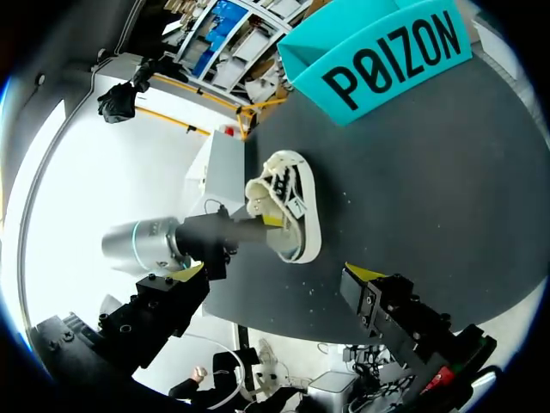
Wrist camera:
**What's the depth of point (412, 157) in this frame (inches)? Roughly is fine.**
Depth: 9 inches.

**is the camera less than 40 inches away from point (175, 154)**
nope

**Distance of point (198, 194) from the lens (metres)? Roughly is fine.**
About 0.87 metres from the camera.

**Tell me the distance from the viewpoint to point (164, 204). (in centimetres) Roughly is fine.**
Its depth is about 151 centimetres.

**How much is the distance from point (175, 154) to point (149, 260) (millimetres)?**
I get 1830 millimetres.

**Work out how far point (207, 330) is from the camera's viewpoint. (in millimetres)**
Its depth is about 1307 millimetres.

